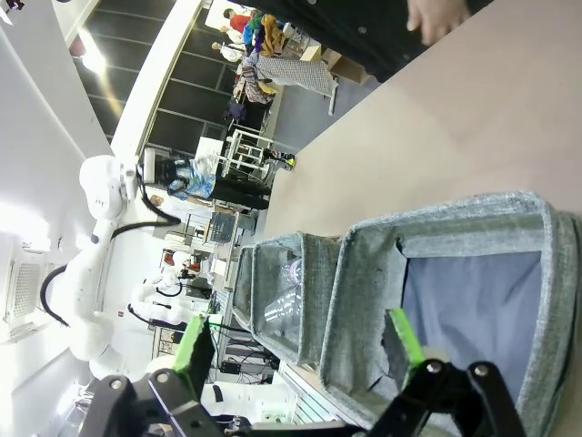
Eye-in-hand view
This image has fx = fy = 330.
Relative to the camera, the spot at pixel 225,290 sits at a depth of 8 ft.
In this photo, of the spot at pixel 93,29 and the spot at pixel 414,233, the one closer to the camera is the spot at pixel 414,233.
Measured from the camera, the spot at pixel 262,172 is 18 ft away.
